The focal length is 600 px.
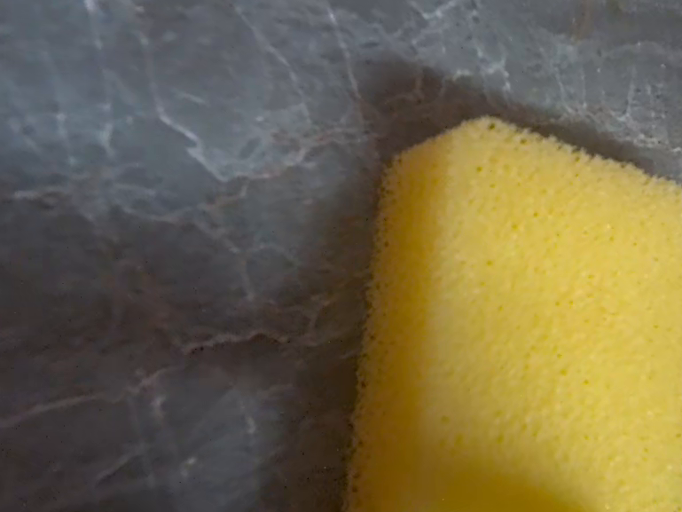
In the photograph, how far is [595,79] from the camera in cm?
12.8

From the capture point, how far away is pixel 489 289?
0.092 m

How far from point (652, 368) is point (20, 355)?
9.9cm

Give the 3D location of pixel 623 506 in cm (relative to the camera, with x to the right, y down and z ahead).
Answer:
(4.9, 4.1, 9.6)

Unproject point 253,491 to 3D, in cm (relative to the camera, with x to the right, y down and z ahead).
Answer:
(-1.3, 3.5, 10.1)

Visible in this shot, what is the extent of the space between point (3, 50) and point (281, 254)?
0.045m

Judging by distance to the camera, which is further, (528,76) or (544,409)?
(528,76)

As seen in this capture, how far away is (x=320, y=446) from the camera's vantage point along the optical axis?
10.5 cm

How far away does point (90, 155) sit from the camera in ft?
0.309

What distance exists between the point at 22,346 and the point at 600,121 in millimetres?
115

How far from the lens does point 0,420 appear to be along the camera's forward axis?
0.296ft

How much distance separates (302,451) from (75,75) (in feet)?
0.206

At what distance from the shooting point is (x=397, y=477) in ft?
0.301

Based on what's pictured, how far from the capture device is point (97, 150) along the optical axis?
0.310ft

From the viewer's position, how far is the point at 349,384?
10.7cm

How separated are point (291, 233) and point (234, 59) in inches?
1.07

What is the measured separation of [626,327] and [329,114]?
0.206 ft

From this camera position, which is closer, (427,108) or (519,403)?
(519,403)

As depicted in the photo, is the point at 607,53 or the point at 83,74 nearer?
the point at 83,74

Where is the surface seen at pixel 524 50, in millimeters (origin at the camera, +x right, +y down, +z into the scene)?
(39, -40, 121)

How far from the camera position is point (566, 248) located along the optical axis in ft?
0.313
